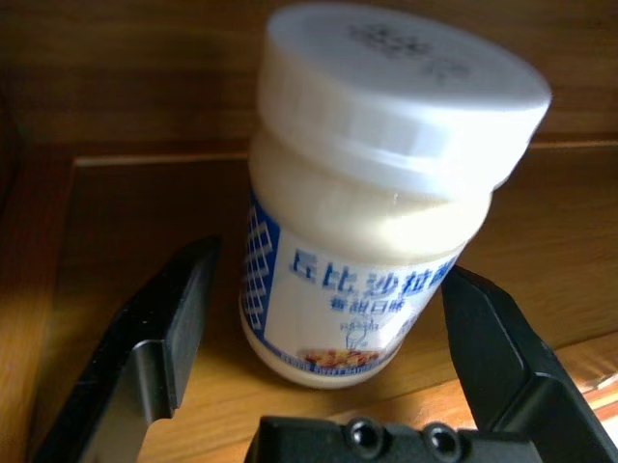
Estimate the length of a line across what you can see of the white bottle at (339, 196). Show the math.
Physical size ≈ 5.2 cm
Edge pixels: (252, 183), (484, 218)
Apparent size = √((484 − 252)² + (218 − 183)²) = 235 px
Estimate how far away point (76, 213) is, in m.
0.161
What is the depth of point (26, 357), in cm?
10.9
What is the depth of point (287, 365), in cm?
10.8
